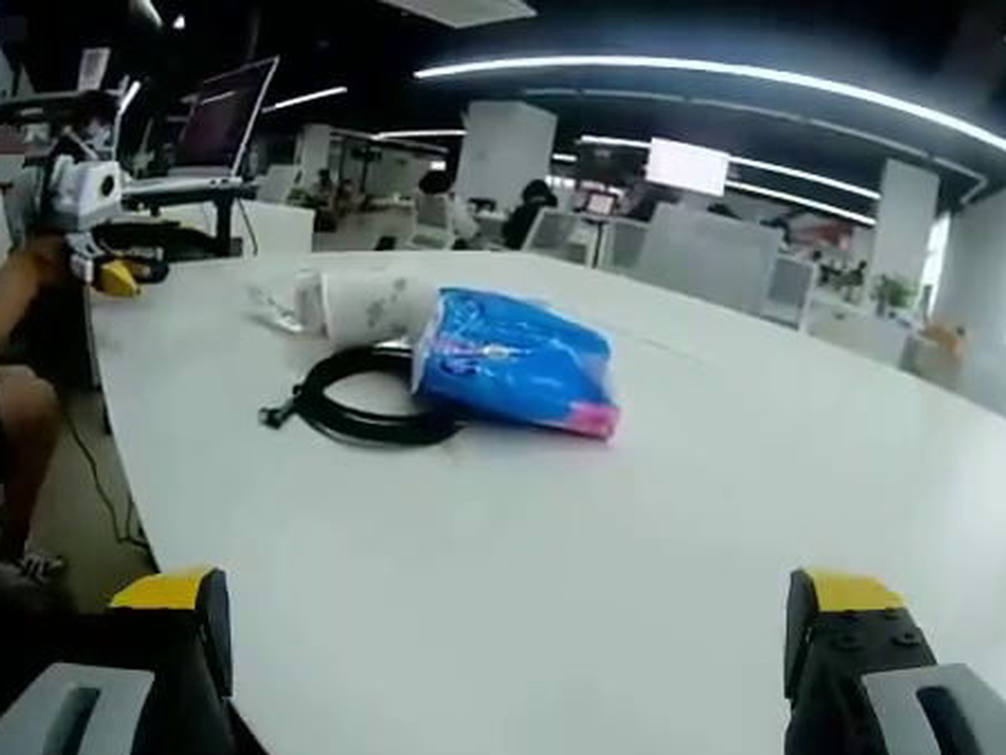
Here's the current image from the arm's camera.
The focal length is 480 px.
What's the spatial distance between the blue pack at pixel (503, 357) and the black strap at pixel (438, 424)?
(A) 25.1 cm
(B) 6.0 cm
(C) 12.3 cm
(B)

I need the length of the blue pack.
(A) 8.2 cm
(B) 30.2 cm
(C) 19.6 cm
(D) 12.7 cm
(D)

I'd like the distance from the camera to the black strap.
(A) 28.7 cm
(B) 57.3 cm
(A)

